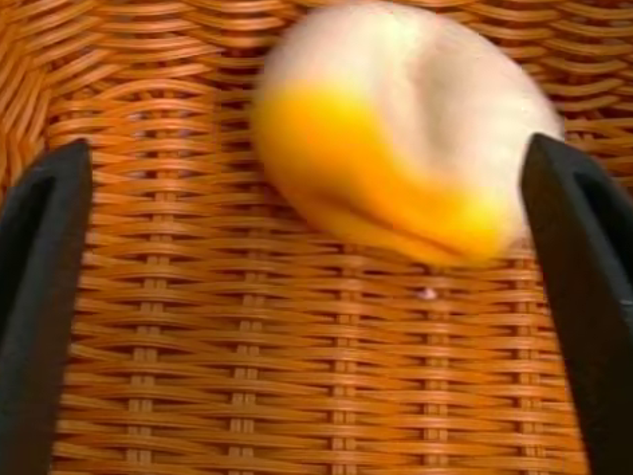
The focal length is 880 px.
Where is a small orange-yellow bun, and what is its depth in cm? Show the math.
Position in the image: (397, 108)
Edges: (362, 243), (441, 16)
Size in the image = sqrt((441 - 362)**2 + (243 - 16)**2) = 240 px
Real size ~ 5.9 cm
Depth = focal length * real size / size in the image = 880 * 5.9 / 240 = 21.6 cm
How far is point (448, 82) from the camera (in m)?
0.202
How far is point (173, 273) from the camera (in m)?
0.219
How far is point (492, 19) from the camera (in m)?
0.218
